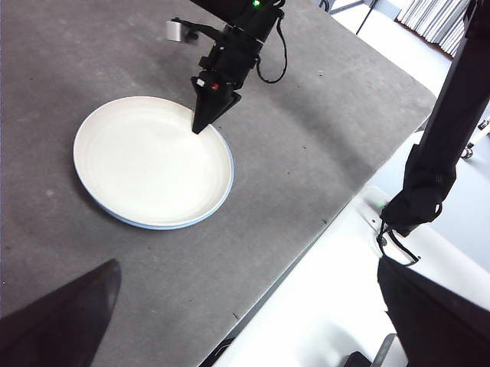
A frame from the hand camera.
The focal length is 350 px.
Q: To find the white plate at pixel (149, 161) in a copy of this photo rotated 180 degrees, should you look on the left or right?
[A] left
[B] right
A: [B] right
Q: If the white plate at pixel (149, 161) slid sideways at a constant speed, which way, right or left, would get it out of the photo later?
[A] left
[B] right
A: [B] right
